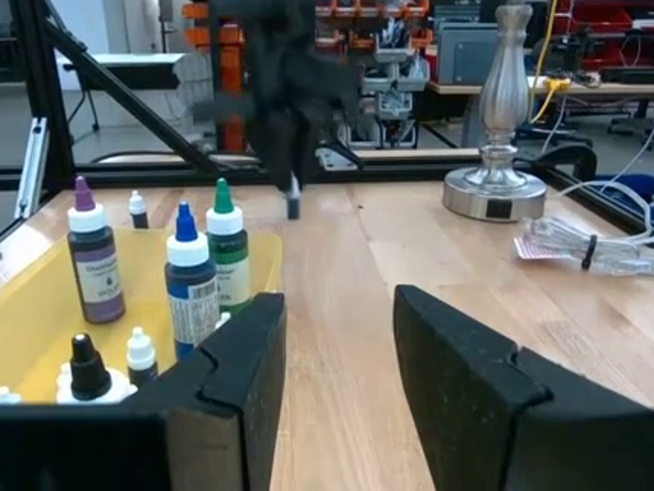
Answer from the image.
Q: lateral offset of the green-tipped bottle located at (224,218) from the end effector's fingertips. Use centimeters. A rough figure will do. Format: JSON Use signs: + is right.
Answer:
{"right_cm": -6}
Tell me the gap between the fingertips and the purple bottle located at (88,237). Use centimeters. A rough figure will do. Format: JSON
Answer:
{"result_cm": 31}
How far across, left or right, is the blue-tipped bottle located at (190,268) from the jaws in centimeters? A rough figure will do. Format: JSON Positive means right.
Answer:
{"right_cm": -8}
